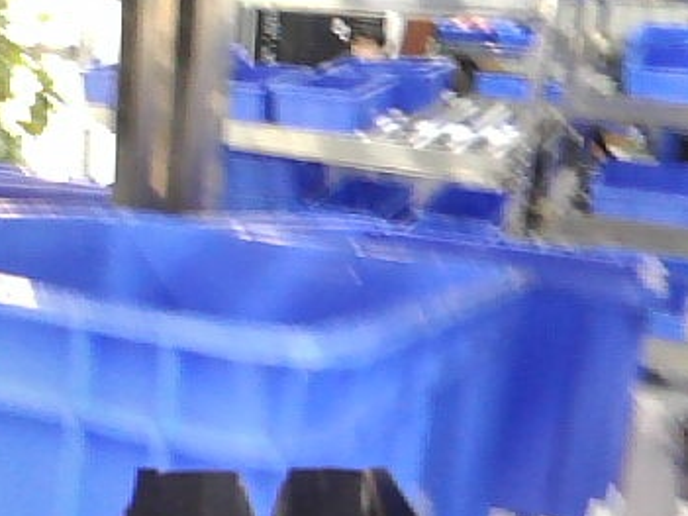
Q: Is the spot at (28, 375) more distant from the camera than 0.1 m?
A: yes
Q: What's the z-distance of the spot at (449, 352) from the camera (m)? Just the number.
A: 0.386
Q: Estimate depth: the spot at (514, 295). In m, please. Just the number.
A: 0.512
Q: Determine whether the spot at (169, 148) is positioned farther from the camera than the spot at (532, 405).
A: yes
Q: Any idea how far the spot at (514, 295) is from the spot at (28, 375) (m)? Just the number.
A: 0.313
Q: What's the z-distance of the spot at (218, 291) from the camera (m)? Just the number.
A: 0.653
